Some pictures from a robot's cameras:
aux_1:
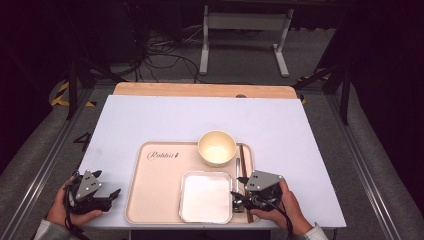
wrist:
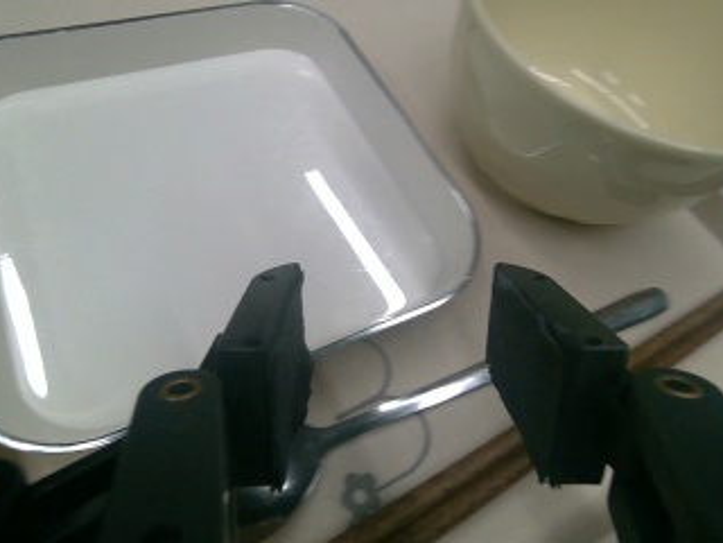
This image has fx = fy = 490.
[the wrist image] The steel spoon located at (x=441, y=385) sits 15.4 centimetres from the camera.
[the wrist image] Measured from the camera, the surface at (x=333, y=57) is 22.3 centimetres away.
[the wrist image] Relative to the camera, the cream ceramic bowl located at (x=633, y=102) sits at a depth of 22.0 centimetres.
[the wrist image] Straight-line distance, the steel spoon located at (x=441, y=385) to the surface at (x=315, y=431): 4.2 centimetres.
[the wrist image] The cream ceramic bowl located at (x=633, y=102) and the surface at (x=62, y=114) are 23.8 centimetres apart.
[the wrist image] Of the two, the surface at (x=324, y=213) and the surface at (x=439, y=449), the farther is the surface at (x=324, y=213).
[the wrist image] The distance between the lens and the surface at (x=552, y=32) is 21.7 centimetres.
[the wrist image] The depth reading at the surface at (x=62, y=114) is 18.2 centimetres.
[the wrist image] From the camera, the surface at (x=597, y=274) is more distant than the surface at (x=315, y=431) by 4.4 centimetres.
